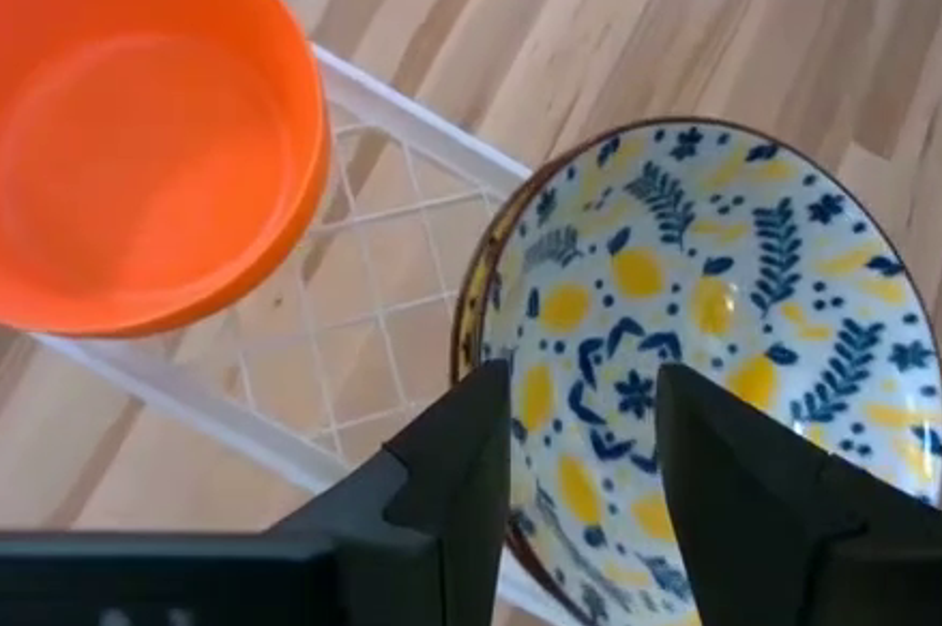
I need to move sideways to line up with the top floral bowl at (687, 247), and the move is 3 cm right.
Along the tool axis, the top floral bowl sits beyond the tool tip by 9 cm.
